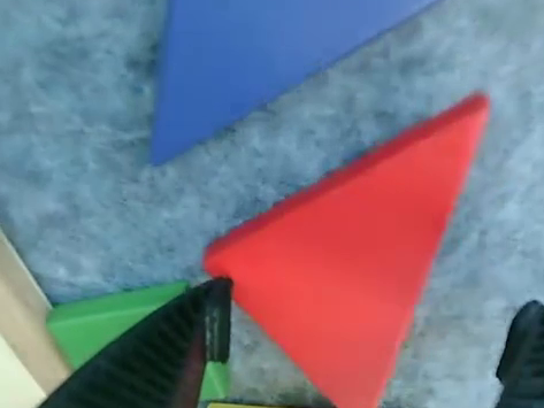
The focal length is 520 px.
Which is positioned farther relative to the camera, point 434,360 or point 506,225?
point 434,360

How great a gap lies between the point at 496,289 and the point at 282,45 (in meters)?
0.079

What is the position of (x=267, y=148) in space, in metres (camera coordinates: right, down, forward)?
(-0.001, -0.011, 0.105)

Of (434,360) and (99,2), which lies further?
(434,360)

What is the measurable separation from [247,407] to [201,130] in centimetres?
9.1

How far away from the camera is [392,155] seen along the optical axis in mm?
96

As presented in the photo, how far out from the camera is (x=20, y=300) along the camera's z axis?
11.7cm

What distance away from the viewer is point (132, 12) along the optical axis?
91 mm

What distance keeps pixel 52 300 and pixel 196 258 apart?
4.0 cm

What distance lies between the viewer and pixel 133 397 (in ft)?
0.283

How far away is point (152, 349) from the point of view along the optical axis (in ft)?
0.310

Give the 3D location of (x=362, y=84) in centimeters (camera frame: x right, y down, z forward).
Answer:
(1.7, -2.3, 9.9)

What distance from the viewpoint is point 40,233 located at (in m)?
0.117

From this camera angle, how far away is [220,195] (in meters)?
0.111

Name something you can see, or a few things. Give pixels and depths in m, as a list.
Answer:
- red triangle (364, 240): 0.107 m
- big dark blue triangle (272, 12): 0.082 m

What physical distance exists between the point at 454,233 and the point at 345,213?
0.095 feet

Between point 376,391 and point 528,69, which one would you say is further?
point 376,391

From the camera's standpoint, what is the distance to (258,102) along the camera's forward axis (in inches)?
3.56
